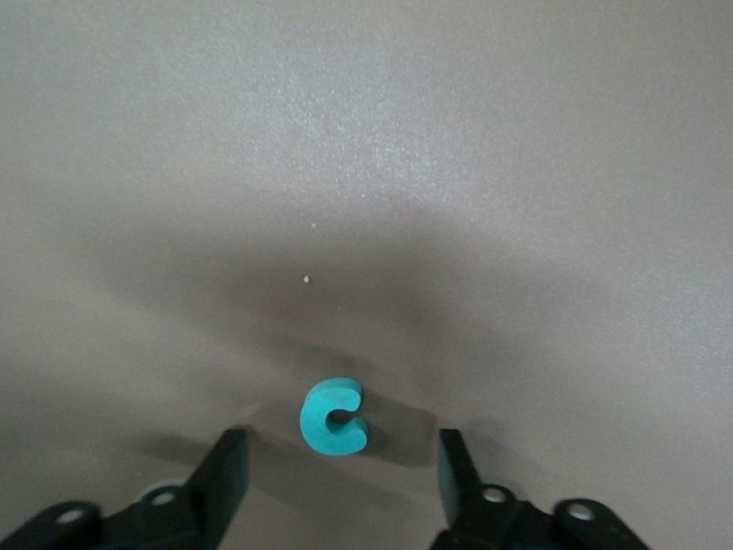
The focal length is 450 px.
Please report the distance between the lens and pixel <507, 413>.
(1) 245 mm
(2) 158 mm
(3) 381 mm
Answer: (2) 158 mm
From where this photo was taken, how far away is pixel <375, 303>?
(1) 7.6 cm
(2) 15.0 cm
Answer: (2) 15.0 cm
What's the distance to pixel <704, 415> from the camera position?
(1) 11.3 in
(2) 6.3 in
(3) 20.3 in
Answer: (2) 6.3 in
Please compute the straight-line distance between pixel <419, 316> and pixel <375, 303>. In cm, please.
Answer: 1.6 cm
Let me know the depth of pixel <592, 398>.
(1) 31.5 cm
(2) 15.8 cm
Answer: (2) 15.8 cm
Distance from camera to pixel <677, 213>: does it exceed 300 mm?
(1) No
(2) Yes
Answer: (1) No
